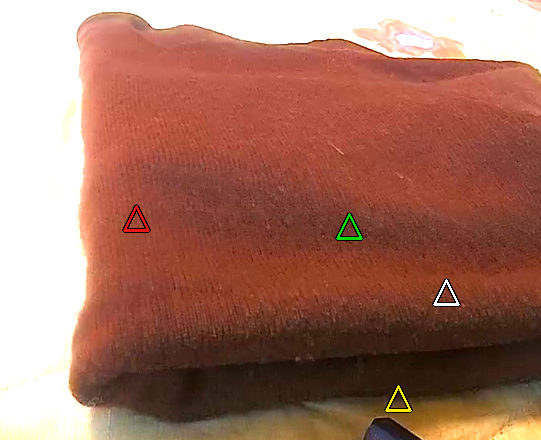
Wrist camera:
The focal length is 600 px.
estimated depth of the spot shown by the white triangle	15 centimeters.
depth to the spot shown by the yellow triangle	16 centimeters.
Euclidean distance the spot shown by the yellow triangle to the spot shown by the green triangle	5 centimeters.
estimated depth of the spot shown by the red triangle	16 centimeters.
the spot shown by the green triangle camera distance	16 centimeters.
